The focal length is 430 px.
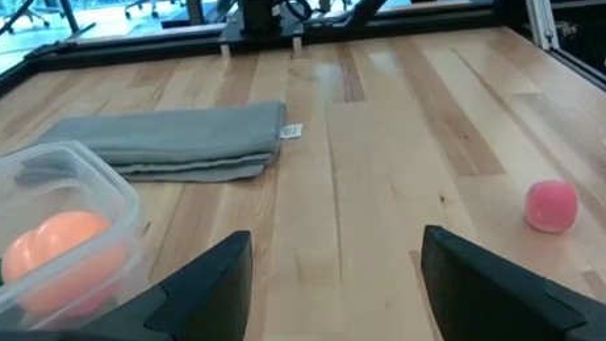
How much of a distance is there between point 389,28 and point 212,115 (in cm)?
33.5

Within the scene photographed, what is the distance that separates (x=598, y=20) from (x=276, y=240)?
0.599 metres

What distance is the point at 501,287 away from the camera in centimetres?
7.1

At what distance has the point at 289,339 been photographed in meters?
0.224

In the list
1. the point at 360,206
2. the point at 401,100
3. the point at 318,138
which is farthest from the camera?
the point at 401,100

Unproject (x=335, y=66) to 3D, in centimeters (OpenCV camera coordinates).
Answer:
(4.3, -13.6, 56.1)

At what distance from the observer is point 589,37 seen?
619 millimetres

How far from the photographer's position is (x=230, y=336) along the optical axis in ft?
0.271

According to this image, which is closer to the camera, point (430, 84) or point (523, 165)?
point (523, 165)

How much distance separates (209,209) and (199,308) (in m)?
0.266

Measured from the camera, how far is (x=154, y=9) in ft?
11.149

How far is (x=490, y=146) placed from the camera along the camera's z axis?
0.365 meters

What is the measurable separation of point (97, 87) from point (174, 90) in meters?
0.126

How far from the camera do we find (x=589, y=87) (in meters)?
0.442

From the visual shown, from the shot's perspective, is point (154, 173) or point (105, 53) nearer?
point (154, 173)

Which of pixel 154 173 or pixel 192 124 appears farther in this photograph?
pixel 192 124

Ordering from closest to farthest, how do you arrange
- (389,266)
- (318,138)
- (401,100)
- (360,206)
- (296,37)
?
1. (389,266)
2. (360,206)
3. (318,138)
4. (401,100)
5. (296,37)

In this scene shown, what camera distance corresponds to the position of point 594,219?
280mm

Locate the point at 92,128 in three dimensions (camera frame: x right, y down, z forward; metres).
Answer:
(-0.218, -0.044, 0.437)

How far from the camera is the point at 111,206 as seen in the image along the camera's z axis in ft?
0.691

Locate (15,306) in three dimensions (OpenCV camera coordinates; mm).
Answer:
(-109, 51, 157)

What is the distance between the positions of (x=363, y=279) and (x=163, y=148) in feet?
0.730

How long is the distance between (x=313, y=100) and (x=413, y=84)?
116mm
